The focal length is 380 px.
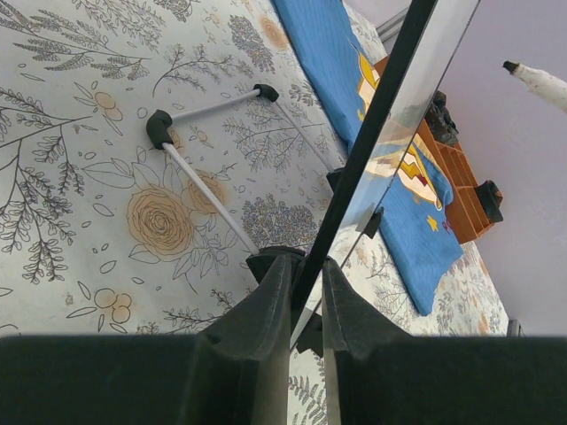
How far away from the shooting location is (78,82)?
205 mm

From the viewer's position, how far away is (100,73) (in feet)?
0.715

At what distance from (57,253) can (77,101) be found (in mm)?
82

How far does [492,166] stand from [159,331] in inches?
32.49

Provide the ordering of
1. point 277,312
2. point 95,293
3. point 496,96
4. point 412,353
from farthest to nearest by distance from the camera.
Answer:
point 496,96 > point 95,293 > point 277,312 > point 412,353

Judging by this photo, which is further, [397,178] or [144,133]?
[397,178]

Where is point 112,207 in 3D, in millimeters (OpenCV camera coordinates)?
(-82, -2, 191)

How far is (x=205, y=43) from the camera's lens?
30.4 cm

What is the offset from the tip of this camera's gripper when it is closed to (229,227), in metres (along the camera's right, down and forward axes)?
(-0.044, -0.011, 0.096)

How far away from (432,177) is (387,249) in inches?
9.47

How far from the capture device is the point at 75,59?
209mm

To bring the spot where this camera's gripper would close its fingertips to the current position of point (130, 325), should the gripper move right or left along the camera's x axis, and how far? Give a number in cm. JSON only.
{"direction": "left", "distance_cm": 7.8}

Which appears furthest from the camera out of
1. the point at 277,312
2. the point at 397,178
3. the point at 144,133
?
the point at 397,178

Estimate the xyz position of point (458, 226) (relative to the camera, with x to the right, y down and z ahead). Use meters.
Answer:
(0.287, 0.022, 0.600)

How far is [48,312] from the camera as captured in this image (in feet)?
0.501

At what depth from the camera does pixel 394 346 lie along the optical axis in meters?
0.036

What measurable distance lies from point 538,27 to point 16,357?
3.149 ft

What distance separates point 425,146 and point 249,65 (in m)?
0.381

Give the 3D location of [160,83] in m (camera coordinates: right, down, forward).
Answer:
(-0.078, -0.082, 0.250)

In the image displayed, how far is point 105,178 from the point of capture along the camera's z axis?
0.638 ft

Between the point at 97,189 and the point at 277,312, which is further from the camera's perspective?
the point at 97,189

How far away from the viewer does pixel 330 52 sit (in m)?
0.497

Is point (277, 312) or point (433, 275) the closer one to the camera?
point (277, 312)

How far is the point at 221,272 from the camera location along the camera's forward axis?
0.225m

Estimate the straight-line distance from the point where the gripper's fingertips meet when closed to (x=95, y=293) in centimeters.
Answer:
9.4

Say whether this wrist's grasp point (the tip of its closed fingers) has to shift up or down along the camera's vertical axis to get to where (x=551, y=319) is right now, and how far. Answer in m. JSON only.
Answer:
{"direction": "down", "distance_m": 0.212}

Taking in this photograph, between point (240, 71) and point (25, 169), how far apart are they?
0.204 m
